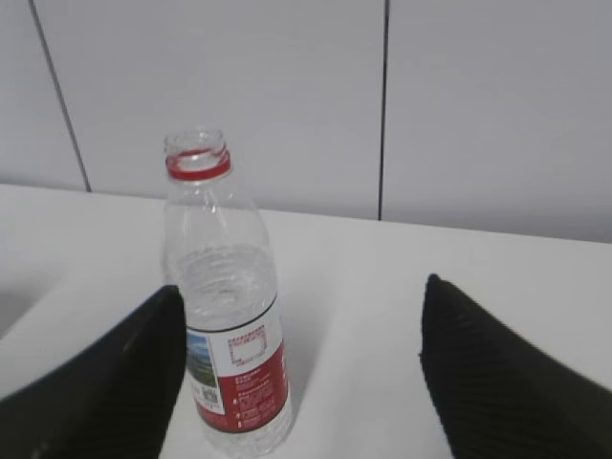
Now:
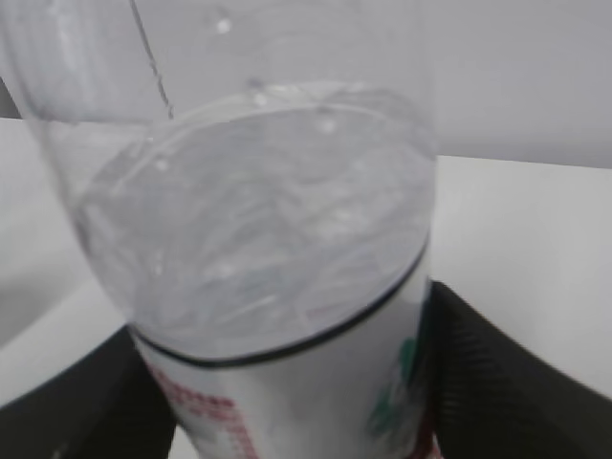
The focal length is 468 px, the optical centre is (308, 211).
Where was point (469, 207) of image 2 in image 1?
[305, 243]
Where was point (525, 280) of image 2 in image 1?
[330, 279]
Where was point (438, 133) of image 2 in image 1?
[287, 198]
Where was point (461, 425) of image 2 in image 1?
on the gripper
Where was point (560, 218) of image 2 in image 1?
[348, 247]
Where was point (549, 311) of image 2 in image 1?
[340, 291]
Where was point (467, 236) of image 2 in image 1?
[304, 259]
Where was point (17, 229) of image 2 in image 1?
out of view
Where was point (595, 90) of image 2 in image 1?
[364, 180]
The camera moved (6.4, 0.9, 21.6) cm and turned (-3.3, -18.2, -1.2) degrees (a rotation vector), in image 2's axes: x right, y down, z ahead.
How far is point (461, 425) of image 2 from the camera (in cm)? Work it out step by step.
Same point in image 1: it moves with the camera, so can't triangulate
Depth ≈ 9.0 cm
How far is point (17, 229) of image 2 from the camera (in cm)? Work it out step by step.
Same point in image 1: out of view, so can't triangulate
Depth ≈ 39.4 cm
